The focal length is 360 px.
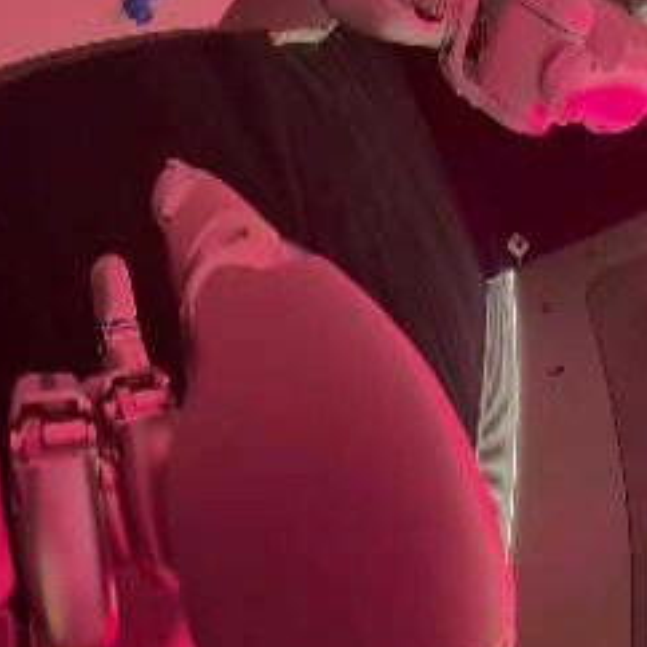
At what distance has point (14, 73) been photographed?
168 millimetres

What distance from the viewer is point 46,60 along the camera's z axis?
0.188 meters

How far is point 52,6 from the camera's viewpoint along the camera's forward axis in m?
0.154

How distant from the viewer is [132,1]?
0.209 metres

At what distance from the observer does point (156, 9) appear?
0.819 feet
